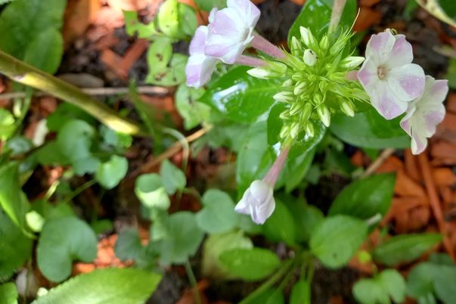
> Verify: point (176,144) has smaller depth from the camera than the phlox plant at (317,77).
No.
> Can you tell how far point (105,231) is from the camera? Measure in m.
0.381 m.
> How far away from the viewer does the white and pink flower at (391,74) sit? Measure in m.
0.268 m.
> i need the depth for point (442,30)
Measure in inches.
15.6 in.
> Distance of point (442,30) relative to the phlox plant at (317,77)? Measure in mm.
124 mm.
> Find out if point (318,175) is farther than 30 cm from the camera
Yes.
